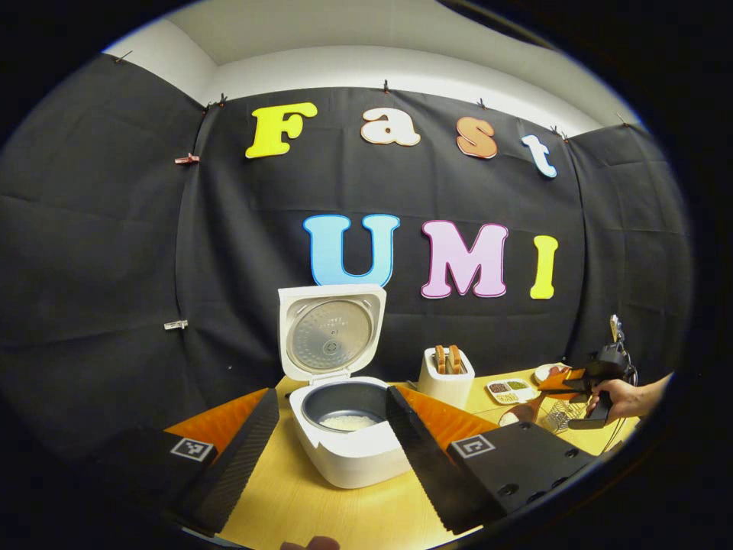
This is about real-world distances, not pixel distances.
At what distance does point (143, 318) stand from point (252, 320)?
414 mm

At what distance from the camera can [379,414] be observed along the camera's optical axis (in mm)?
496

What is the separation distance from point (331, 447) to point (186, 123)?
1.306 meters

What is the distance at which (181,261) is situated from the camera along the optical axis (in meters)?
0.733

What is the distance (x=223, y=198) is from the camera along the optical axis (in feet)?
2.499

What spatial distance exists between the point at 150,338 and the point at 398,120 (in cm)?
133.6

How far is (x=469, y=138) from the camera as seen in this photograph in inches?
32.07

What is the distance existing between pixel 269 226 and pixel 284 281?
0.230 metres

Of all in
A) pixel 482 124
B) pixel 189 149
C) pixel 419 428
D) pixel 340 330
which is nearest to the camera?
pixel 419 428

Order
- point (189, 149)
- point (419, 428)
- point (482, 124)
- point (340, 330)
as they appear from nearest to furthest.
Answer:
point (419, 428), point (340, 330), point (189, 149), point (482, 124)

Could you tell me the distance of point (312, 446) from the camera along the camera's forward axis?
1.000 ft

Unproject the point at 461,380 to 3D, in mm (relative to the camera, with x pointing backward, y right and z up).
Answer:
(-530, 250, -294)

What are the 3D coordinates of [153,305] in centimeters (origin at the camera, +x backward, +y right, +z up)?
(-59.4, -72.2, -11.8)

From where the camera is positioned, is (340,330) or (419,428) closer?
(419,428)

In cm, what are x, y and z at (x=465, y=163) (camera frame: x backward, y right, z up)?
(-82.7, 41.3, 49.4)

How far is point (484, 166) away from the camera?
32.68 inches

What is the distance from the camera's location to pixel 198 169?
0.742 m

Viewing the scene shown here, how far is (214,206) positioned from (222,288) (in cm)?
36.4

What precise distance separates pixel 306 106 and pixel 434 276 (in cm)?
93.9

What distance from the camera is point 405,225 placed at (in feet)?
2.753

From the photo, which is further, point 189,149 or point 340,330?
point 189,149

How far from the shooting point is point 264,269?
803mm

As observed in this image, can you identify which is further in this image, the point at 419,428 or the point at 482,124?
the point at 482,124
